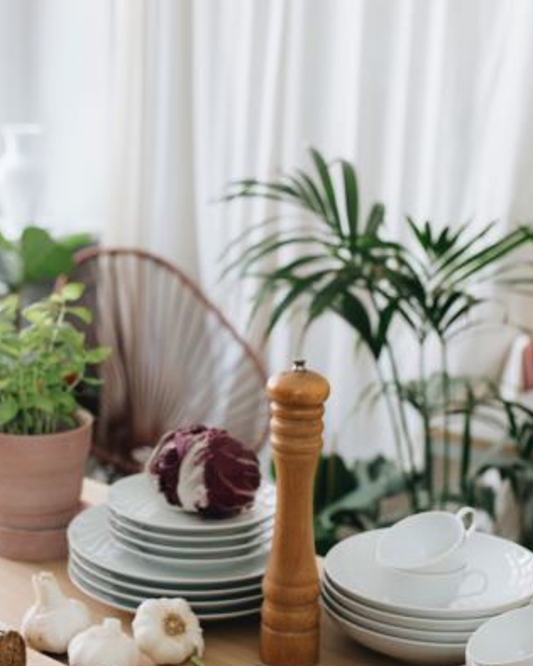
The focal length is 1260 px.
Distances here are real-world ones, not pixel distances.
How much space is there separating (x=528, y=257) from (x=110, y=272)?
1.05 meters

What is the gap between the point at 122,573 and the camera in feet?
4.49

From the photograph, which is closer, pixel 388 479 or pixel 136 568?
pixel 136 568

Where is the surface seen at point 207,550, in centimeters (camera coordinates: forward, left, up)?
(137, 6, -24)

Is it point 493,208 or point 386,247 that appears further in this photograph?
point 493,208

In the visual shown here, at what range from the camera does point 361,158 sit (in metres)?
2.95

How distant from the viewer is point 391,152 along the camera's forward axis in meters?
2.90

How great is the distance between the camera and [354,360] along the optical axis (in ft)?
8.84

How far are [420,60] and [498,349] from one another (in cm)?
67

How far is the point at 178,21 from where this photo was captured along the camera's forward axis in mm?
3270

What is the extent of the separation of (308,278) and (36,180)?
1.36 metres

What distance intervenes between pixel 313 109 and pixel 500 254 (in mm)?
1111

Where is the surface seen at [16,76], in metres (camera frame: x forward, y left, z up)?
(3.67, 0.73, 0.75)

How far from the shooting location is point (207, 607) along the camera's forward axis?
4.42ft

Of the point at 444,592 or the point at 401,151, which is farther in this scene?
the point at 401,151

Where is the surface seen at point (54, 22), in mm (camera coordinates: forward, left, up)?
(3591, 603, 885)

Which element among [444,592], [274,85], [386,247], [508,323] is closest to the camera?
[444,592]

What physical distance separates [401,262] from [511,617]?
3.36 ft

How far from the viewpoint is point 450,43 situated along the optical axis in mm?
2770

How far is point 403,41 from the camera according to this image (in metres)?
2.84

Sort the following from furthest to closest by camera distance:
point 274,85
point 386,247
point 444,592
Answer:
point 274,85, point 386,247, point 444,592

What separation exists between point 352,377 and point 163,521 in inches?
65.2

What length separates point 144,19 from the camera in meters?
3.31
